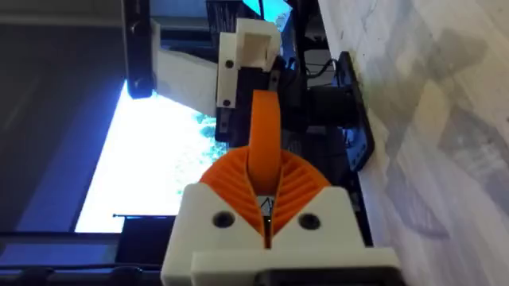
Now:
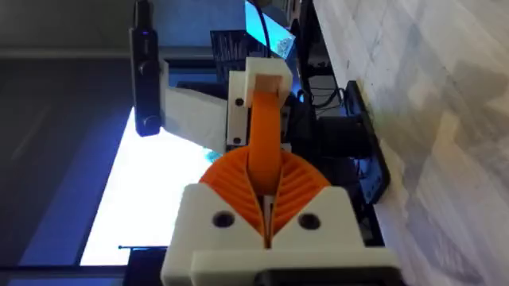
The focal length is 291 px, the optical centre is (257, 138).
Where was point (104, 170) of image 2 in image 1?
[98, 140]
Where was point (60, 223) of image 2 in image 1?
[54, 191]
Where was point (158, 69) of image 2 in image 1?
[150, 30]
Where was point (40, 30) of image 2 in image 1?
out of view
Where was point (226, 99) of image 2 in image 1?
[217, 62]
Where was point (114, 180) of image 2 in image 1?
[108, 151]
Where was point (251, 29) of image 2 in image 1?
[248, 0]
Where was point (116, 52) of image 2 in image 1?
[108, 20]
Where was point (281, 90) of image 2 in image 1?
[269, 51]
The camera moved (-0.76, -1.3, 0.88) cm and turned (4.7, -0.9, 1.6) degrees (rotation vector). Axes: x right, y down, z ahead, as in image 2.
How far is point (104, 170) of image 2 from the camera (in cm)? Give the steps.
In image 1: (98, 140)
Lens distortion: small
Corrected for the turn = (98, 140) rotated by (-4.7, 0.9, -1.6) degrees = (104, 168)
Disparity in y = 168 - 170 = -2 px, too small to triangulate
Estimated depth ≈ 282.7 cm
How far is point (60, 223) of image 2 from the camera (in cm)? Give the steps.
In image 1: (54, 191)
Lens distortion: small
Corrected for the turn = (54, 191) rotated by (-4.7, 0.9, -1.6) degrees = (59, 221)
Disparity in y = 221 - 223 = -2 px, too small to triangulate
Estimated depth ≈ 250.4 cm
